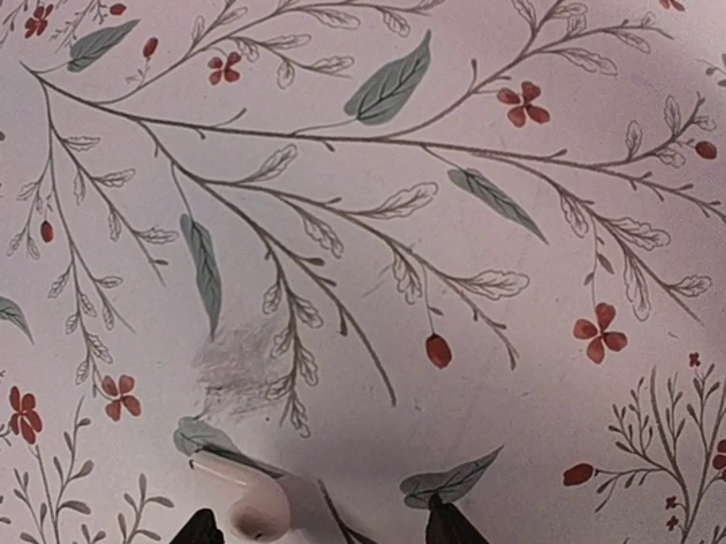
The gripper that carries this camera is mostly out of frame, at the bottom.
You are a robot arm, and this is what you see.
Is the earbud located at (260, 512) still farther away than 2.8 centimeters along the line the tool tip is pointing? no
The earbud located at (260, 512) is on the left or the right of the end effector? I'd say left.
